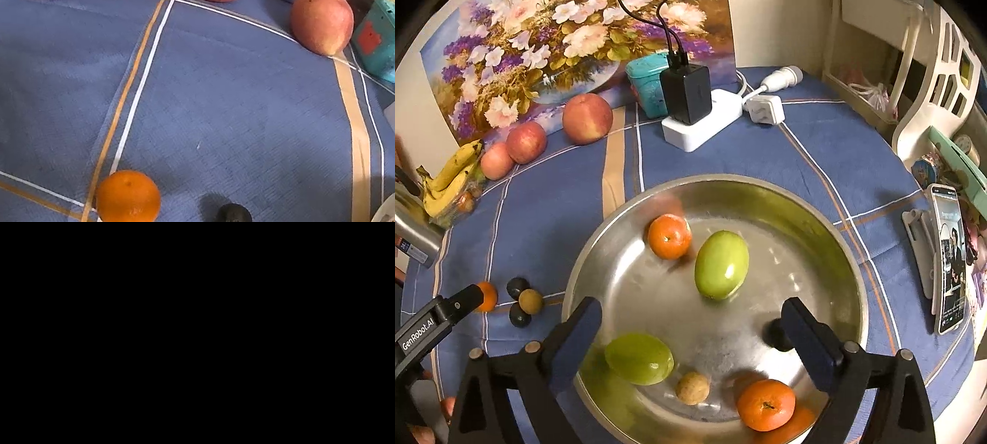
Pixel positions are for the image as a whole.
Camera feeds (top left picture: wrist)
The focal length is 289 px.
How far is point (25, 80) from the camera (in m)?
0.20
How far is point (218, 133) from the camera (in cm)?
20.7
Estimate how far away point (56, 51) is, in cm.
22.0
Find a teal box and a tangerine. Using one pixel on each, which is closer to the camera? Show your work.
Teal box: pixel (390, 41), depth ≈ 23.7 cm
Tangerine: pixel (129, 202), depth ≈ 15.1 cm
Depths: 15.1 < 23.7
Closer: tangerine
